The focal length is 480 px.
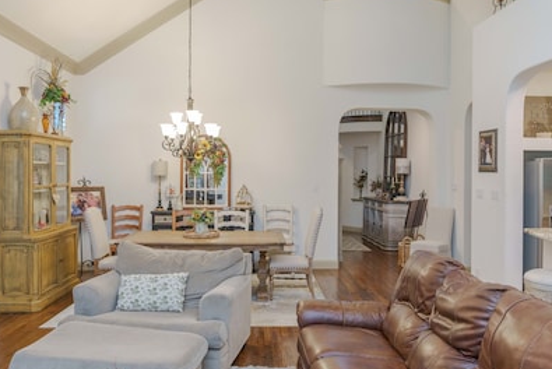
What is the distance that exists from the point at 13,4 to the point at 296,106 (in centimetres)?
398

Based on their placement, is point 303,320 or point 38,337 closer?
point 303,320

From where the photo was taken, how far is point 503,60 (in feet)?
15.5

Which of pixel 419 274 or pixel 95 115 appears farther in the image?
pixel 95 115

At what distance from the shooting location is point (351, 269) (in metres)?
7.47

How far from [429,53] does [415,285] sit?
515cm

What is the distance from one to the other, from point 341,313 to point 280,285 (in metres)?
3.10

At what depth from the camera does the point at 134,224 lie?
723cm

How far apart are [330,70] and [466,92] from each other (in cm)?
198

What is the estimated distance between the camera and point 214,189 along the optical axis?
289 inches

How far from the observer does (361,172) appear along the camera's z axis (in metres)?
12.5

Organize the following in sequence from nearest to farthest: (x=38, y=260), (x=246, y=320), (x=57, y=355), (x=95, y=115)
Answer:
(x=57, y=355) → (x=246, y=320) → (x=38, y=260) → (x=95, y=115)

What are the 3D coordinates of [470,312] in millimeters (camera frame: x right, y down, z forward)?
(932, 613, 2313)

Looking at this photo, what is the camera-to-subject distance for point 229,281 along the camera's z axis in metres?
3.85

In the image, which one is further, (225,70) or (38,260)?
(225,70)

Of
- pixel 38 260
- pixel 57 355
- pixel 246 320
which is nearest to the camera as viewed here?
pixel 57 355

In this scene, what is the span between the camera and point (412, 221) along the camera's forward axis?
8.75 metres

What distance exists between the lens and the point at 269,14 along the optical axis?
7309 mm

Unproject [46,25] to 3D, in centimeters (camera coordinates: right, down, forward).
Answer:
(-276, -191, 567)

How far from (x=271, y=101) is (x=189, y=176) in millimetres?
1720

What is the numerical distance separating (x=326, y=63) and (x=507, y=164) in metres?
3.45

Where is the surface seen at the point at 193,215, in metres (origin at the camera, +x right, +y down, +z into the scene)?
(-0.98, 0.37, 5.65)

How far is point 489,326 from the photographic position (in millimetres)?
2119
